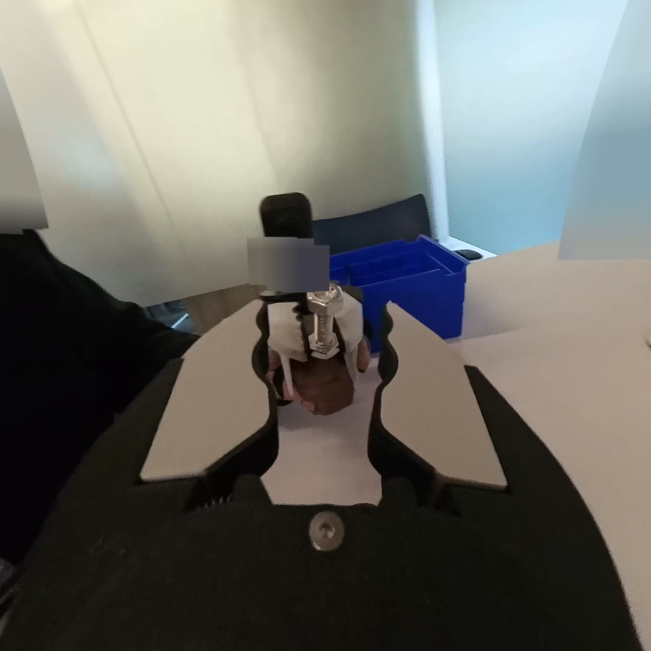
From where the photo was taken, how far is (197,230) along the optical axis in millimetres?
1292

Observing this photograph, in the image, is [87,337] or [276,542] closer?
[276,542]

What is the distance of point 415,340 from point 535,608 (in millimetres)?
66

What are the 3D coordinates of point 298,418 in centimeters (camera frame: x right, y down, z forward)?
(-2.9, 10.2, 32.4)

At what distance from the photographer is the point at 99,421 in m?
0.32

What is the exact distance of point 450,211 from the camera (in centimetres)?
117.8

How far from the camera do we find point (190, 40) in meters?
1.02

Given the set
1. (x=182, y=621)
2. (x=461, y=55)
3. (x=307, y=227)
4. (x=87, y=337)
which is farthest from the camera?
(x=461, y=55)

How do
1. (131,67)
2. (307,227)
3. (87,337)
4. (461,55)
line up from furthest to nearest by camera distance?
(131,67) > (461,55) > (87,337) > (307,227)

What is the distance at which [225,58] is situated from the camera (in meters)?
1.05

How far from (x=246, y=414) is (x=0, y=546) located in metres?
0.31

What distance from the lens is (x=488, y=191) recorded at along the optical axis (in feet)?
2.92

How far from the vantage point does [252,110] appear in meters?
1.12

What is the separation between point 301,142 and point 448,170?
57.8cm

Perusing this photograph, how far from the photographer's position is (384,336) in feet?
0.37

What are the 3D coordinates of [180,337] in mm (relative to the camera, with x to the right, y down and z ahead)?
(-191, 17, 392)

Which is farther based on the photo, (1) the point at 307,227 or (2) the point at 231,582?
(1) the point at 307,227

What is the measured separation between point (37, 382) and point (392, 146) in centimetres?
131.8

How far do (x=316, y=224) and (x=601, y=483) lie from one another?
3.682ft

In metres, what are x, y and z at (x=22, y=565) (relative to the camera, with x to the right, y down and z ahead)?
(-0.240, 0.190, 0.236)

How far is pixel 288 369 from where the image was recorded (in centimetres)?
19.1

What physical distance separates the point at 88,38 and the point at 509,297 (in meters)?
1.54

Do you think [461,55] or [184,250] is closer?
[461,55]
